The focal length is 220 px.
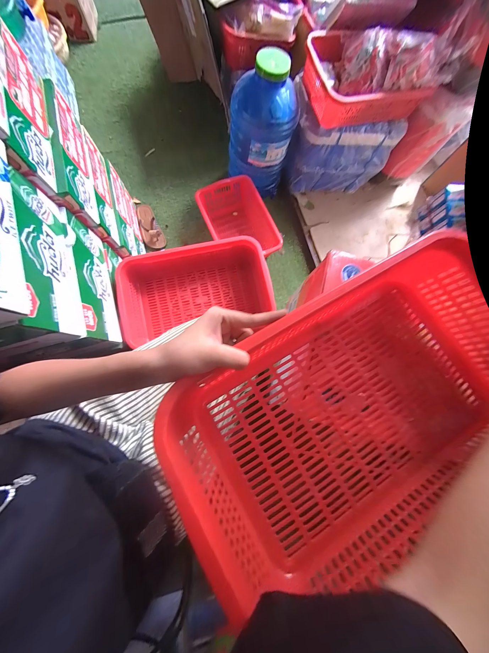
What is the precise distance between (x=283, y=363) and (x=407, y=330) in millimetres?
216

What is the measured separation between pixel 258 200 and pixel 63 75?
1.168 meters

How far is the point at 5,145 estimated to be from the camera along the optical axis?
41.8 centimetres

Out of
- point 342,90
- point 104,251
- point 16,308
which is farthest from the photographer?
point 342,90

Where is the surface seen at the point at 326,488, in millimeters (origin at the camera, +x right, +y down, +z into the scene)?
(112, 220, 293)

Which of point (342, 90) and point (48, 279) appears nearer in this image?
point (48, 279)

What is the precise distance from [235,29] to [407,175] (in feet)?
3.187

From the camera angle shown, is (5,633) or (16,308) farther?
(16,308)

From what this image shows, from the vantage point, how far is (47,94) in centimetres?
60.5

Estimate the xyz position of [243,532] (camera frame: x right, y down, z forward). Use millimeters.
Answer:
(-1, 244, 255)

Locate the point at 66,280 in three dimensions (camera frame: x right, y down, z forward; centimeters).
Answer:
(-41.5, -10.7, 50.0)

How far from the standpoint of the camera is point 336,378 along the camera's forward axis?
32.4 cm

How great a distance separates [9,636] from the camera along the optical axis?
116 mm

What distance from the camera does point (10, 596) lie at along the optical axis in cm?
12.6

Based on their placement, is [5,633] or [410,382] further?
[410,382]

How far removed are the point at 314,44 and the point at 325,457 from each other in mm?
1317

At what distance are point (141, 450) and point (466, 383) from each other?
0.540m

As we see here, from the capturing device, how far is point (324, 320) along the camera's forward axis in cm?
34.6

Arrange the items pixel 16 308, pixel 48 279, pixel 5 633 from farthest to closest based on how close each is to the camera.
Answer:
pixel 48 279 > pixel 16 308 > pixel 5 633

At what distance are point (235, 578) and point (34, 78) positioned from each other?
111.4 cm

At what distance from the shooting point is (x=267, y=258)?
1.043m

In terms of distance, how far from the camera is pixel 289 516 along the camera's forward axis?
284mm

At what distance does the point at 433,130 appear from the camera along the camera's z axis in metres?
0.883
